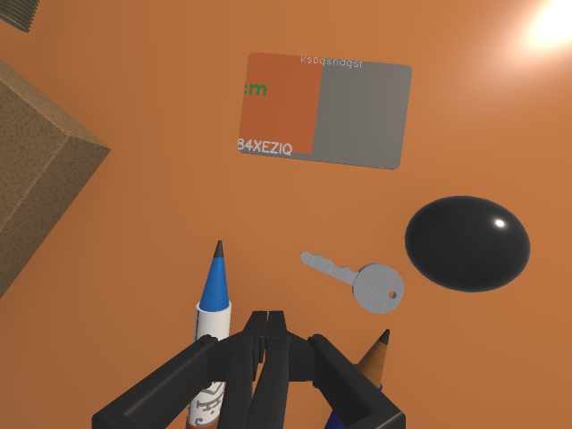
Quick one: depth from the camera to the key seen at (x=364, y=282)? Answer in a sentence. Judging by eye, the key seen at (x=364, y=282) is 0.108m from the camera.
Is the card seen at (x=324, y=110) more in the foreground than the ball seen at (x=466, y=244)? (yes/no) no
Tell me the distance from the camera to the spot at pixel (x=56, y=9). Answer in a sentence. From where the picture was taken, the spot at pixel (x=56, y=9) is about 0.119m away.
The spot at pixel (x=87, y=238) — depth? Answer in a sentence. The z-distance from the camera to the spot at pixel (x=87, y=238) is 0.119m.
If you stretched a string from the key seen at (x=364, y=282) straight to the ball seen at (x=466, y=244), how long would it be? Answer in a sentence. The vector from the key seen at (x=364, y=282) to the ball seen at (x=466, y=244) has a length of 0.049m.
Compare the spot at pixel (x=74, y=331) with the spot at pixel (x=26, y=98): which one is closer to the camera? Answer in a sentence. Between the spot at pixel (x=74, y=331) and the spot at pixel (x=26, y=98), the one closer to the camera is the spot at pixel (x=26, y=98).
